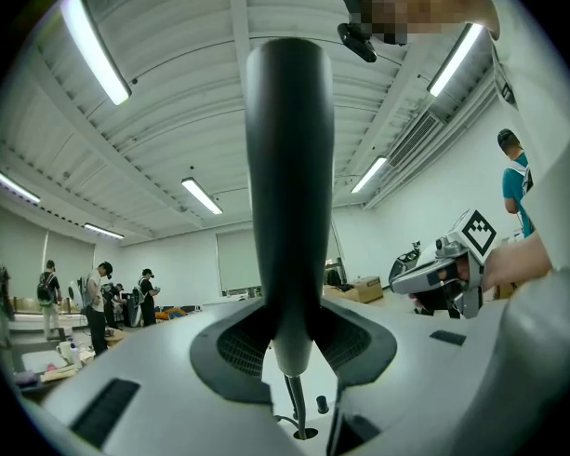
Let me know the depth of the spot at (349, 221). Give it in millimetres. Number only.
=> 3962
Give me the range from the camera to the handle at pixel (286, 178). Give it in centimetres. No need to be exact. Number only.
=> 4
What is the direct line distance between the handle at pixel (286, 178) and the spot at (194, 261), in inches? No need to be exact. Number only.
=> 168
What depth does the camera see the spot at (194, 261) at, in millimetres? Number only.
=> 3414
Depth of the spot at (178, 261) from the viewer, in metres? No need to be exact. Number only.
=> 3.35
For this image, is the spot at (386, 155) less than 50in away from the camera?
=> No.
